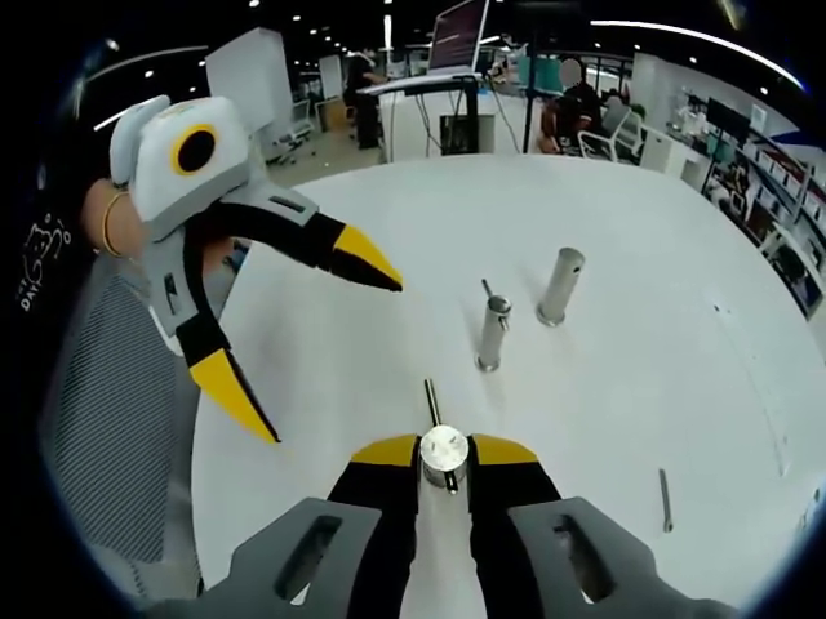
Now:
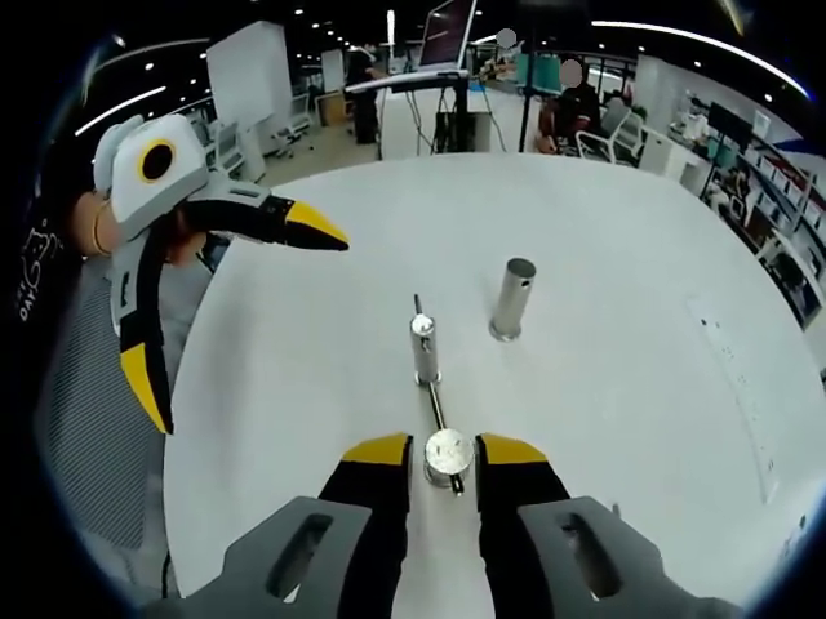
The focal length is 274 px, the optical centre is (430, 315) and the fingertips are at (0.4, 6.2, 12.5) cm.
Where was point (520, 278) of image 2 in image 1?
[572, 264]
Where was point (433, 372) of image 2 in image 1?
[495, 354]
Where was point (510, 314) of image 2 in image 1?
[557, 299]
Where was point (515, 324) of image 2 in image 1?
[561, 309]
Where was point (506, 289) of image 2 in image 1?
[557, 274]
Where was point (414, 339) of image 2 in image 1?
[490, 319]
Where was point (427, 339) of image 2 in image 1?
[504, 318]
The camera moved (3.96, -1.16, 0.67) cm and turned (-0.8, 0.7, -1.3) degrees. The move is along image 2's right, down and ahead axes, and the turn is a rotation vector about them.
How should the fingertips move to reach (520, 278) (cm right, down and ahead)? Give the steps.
Match in image 1: (572, 264)
Lens distortion: too large to triangulate
Depth by eye ≈ 16.1 cm
Right of the camera ≈ 5.5 cm
Down from the camera ≈ -2.3 cm
From the fingertips = (right, down, depth) − fingertips = (5.5, -2.3, 16.1) − (0.4, 6.2, 12.5) = (5.1, -8.5, 3.6) cm
Between the fingers? no
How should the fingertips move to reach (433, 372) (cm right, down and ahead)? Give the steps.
Match in image 1: (495, 354)
Lens distortion: small
With the camera's turn undone = (495, 354) rotated by (0.8, -0.7, 1.3) degrees = (491, 351)
Parallax in x = 491 − 433 = 58 px
Pixels from centre = 491 − 430 = 61 px
Depth = (focal length × move right − pixels from centre × move ahead) / parallax = (274 × 3.96 − 61 × 0.67) / 58 = (1085.04 − 40.87) / 58 = 1044.17 / 58 = 18.0 cm
Right of the camera = (x − centre x) × depth / focal length = (433 − 430) × 18.0 / 274 = 0.2 cm
Down from the camera = (y − centre y) × depth / focal length = (372 − 315) × 18.0 / 274 = 3.7 cm
From the fingertips = (right, down, depth) − fingertips = (0.2, 3.7, 18.0) − (0.4, 6.2, 12.5) = (-0.2, -2.5, 5.5) cm
Between the fingers? no
